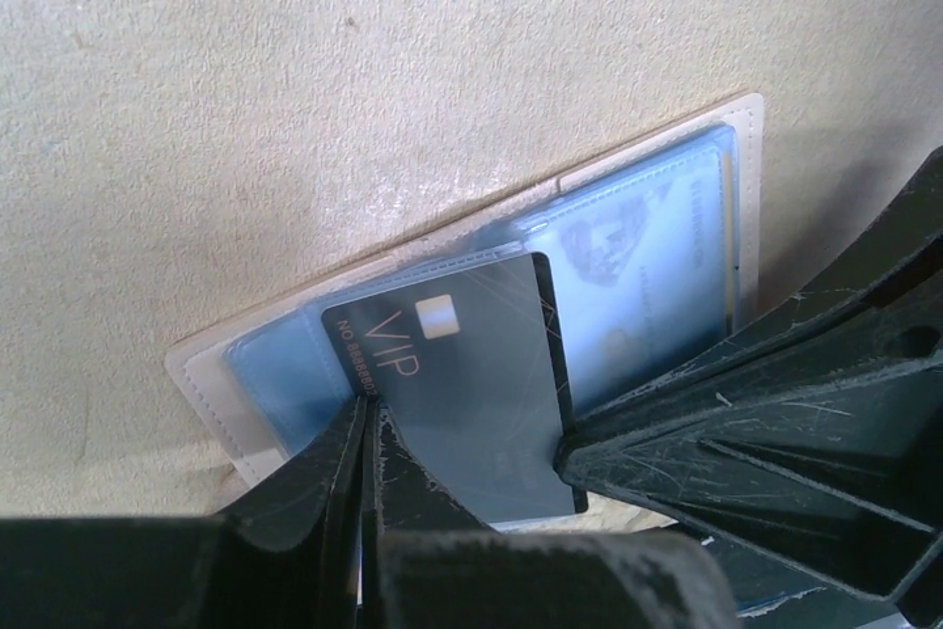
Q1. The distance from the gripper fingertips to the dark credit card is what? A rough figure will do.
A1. roughly 3 centimeters

